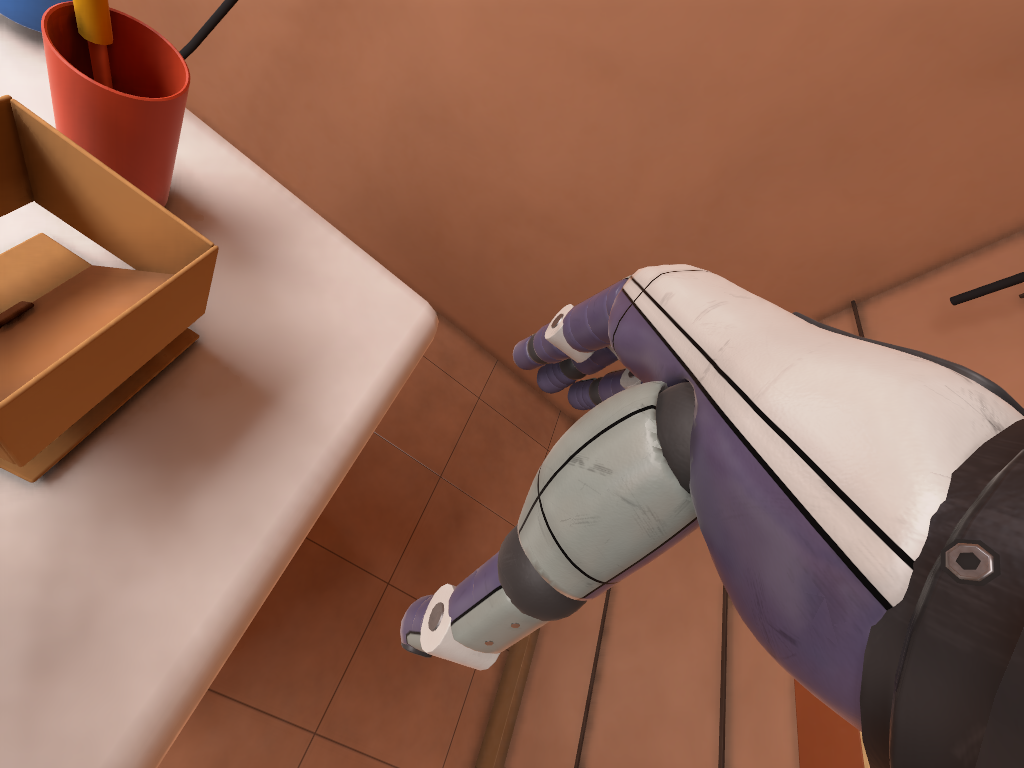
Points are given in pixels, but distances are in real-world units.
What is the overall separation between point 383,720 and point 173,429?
1.07 meters

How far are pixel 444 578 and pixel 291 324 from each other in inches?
42.29

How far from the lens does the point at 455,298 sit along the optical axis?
1622 millimetres

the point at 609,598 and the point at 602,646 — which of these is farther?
the point at 609,598

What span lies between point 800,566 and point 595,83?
1.19 m

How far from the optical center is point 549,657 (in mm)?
1263

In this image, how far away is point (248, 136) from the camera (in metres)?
1.41

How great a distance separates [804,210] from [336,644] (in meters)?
1.51

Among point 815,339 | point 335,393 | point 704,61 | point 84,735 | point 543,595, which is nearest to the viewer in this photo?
point 815,339

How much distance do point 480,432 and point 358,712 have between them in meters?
0.84

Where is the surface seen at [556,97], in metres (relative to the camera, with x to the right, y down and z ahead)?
(0.103, -0.661, 1.062)

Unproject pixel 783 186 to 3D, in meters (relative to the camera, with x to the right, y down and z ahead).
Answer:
(0.617, -0.449, 1.047)

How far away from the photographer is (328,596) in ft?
3.75

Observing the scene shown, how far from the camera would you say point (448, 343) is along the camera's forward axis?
167.5 centimetres

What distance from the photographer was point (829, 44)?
85.4 centimetres

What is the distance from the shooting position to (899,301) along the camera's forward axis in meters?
1.09

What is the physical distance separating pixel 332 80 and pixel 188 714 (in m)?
1.37

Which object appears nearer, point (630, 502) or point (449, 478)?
point (630, 502)

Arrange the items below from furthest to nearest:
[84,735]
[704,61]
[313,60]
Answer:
[313,60]
[704,61]
[84,735]

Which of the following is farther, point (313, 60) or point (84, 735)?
point (313, 60)

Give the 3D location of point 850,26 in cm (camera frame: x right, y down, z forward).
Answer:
(60.9, -64.3, 82.9)

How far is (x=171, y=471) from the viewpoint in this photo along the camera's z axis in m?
0.35

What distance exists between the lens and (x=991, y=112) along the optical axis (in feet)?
2.79
